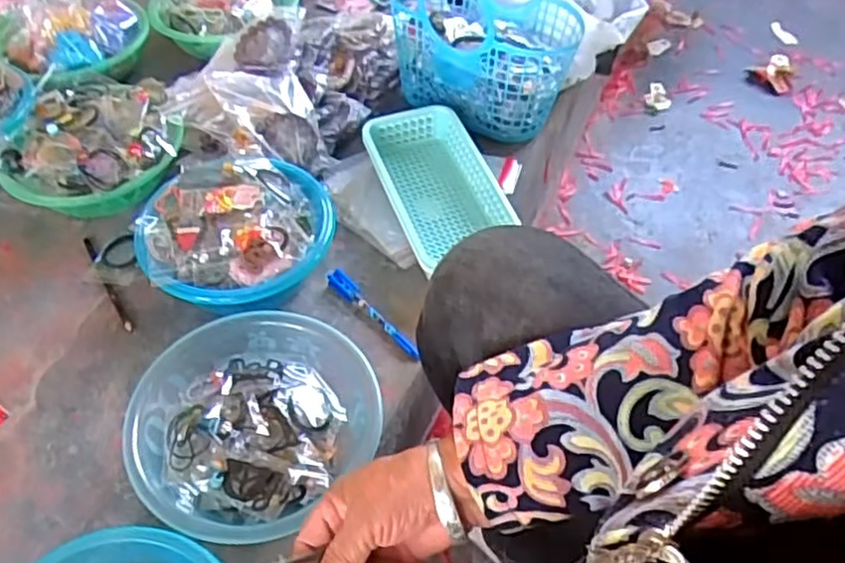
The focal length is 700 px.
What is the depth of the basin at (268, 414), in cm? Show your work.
Edges: (121, 430), (382, 430)
True span ≈ 26.1 cm
Span in the image = 382 − 121 = 261 px
Distance = focal length × true span / span in the image = 700 × 26.1 / 261 = 70.0 cm
